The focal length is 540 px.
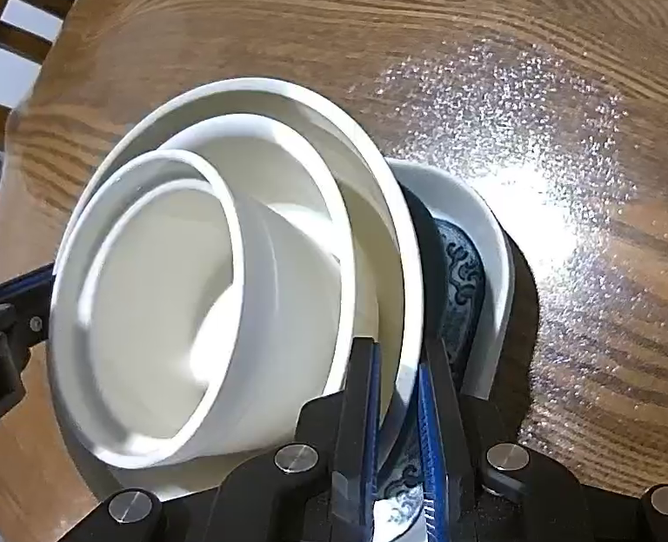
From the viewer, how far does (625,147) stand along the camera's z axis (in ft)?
0.540

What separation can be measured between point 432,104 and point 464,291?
8.7 centimetres

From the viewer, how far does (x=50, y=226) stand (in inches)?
12.49

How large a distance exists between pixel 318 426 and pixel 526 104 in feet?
0.490

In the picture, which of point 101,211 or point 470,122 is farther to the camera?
point 470,122

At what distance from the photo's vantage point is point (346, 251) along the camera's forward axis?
0.391ft

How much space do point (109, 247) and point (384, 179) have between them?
3.66 inches

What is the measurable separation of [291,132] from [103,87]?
0.257m

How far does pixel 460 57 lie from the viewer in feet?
0.668

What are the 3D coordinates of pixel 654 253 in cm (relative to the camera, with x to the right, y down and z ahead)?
(10.5, -0.4, 15.4)

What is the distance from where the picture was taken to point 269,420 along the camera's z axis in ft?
0.406

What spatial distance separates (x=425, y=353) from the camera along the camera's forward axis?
0.114m

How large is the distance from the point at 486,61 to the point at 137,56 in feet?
0.762

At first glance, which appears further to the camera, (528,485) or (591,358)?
(591,358)

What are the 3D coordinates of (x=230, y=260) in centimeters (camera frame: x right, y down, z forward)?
(-3.3, -0.3, 16.9)

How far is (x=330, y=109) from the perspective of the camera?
13.5 centimetres

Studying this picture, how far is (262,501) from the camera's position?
7.2cm

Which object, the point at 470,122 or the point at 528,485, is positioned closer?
the point at 528,485

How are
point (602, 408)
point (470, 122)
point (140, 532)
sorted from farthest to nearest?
point (470, 122)
point (602, 408)
point (140, 532)

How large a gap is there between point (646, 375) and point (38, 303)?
0.197m

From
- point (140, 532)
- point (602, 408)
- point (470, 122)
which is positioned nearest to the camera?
point (140, 532)

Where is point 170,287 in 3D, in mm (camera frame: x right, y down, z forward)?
(-54, 6, 171)

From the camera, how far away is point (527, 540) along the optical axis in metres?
0.063
